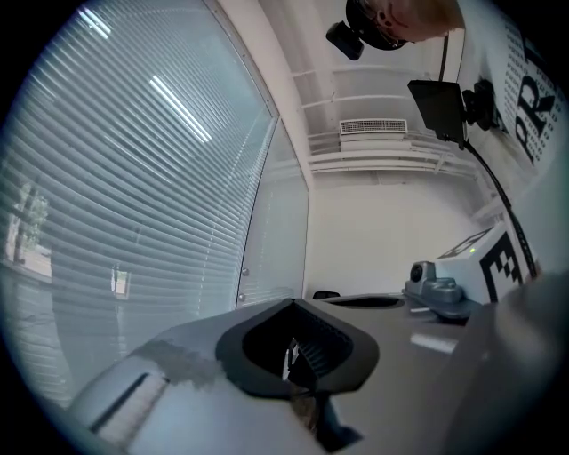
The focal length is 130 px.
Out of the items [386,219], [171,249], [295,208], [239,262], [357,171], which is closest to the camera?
[171,249]

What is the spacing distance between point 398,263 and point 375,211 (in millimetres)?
798

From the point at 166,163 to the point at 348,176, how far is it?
2.463 meters

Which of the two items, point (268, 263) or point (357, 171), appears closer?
point (268, 263)

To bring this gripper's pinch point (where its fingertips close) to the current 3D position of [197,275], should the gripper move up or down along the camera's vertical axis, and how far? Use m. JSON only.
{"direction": "down", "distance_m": 0.094}

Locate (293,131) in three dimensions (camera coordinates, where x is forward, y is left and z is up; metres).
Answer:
(1.288, -0.087, 1.055)

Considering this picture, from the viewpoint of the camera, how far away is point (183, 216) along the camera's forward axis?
1.088 ft

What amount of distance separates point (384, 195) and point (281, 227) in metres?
1.869

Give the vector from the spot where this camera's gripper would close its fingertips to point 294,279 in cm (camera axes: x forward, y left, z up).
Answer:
(111.2, -7.6, -43.7)

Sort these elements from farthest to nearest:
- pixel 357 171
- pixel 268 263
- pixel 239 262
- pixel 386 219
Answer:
pixel 357 171 → pixel 386 219 → pixel 268 263 → pixel 239 262

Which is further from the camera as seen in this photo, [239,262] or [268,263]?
[268,263]

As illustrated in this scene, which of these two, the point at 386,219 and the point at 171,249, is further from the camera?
the point at 386,219

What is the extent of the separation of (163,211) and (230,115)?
0.511 meters

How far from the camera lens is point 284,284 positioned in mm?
980

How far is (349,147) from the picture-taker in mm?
1628

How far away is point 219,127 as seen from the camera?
0.427 metres

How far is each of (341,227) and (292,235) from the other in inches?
39.64

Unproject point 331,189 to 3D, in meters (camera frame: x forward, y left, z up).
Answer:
(2.151, -0.762, 0.645)

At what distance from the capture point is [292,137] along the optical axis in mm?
1241

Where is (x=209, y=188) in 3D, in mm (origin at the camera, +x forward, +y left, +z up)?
(417, 264, 135)

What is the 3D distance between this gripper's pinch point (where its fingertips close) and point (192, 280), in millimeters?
386

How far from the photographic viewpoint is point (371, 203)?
1835mm

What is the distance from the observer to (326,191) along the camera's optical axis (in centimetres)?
216.4

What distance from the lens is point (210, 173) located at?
0.417 metres

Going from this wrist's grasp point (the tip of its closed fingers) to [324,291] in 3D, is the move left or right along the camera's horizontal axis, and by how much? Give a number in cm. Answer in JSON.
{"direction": "right", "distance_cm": 46.8}

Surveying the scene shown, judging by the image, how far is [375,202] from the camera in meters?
1.824

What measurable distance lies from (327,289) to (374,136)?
2153 millimetres
